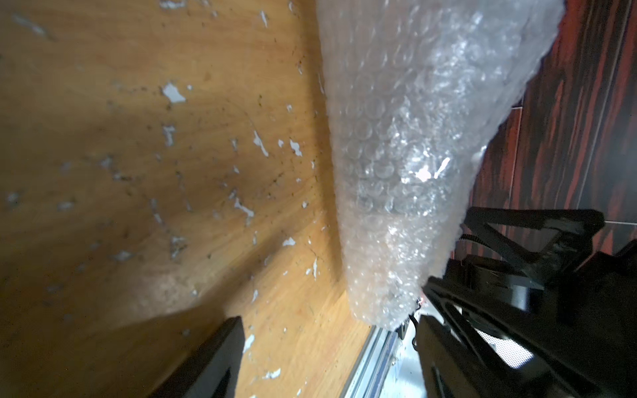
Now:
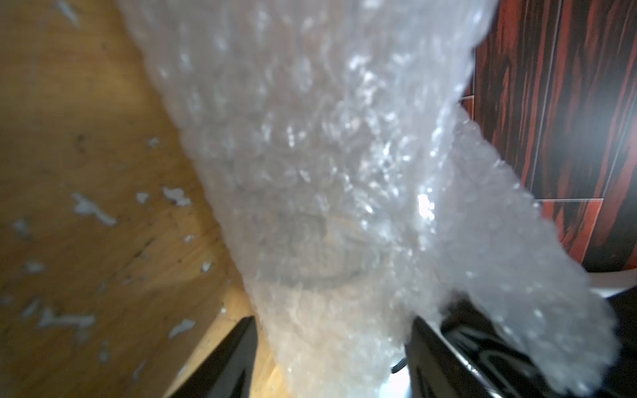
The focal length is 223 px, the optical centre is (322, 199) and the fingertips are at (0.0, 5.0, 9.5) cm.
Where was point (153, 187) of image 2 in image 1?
[286, 138]
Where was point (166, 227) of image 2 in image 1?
[289, 168]
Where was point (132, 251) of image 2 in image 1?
[273, 177]
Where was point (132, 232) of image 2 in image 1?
[274, 165]
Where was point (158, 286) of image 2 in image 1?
[281, 207]
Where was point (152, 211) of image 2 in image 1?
[284, 154]
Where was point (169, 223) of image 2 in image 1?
[290, 165]
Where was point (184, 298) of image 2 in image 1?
[291, 222]
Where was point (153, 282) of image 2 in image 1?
[279, 203]
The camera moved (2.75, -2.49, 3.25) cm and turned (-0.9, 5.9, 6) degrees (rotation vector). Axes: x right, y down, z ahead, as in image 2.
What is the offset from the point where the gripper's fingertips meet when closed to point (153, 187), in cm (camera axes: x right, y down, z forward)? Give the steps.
Match in image 1: (286, 138)
Lens distortion: small
With the camera's turn undone = (286, 138) rotated by (0.9, -5.9, -6) degrees = (255, 138)
Disparity in x = 255 - 153 = 102 px
Pixels from centre = 255 - 322 = -67 px
Depth = (focal length × move right - pixels from centre × move ahead) / disparity = (223 × 2.75 - (-67) × 3.25) / 102 = (613.25 - (-217.75)) / 102 = 831 / 102 = 8.1 cm
Right of the camera = (x - centre x) × depth / focal length = (153 - 322) × 8.1 / 223 = -6.1 cm
Down from the camera = (y - centre y) × depth / focal length = (187 - 199) × 8.1 / 223 = -0.4 cm
From the fingertips = (right, down, depth) - fingertips = (-6.1, -0.4, 8.1) - (0.0, 5.0, 9.5) = (-6.1, -5.4, -1.4) cm
If I closed now, would that point be between the fingertips? no
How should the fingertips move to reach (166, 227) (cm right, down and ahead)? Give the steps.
Match in image 1: (289, 168)
Lens distortion: small
With the camera's turn undone = (289, 168) rotated by (0.9, -5.9, -6) degrees = (262, 169)
Disparity in x = 262 - 166 = 96 px
Pixels from centre = 262 - 322 = -60 px
Depth = (focal length × move right - pixels from centre × move ahead) / disparity = (223 × 2.75 - (-60) × 3.25) / 96 = (613.25 - (-195)) / 96 = 808.25 / 96 = 8.4 cm
Right of the camera = (x - centre x) × depth / focal length = (166 - 322) × 8.4 / 223 = -5.9 cm
Down from the camera = (y - centre y) × depth / focal length = (227 - 199) × 8.4 / 223 = 1.1 cm
From the fingertips = (right, down, depth) - fingertips = (-5.9, 1.1, 8.4) - (0.0, 5.0, 9.5) = (-5.9, -3.9, -1.1) cm
If I closed now, would that point be between the fingertips? no
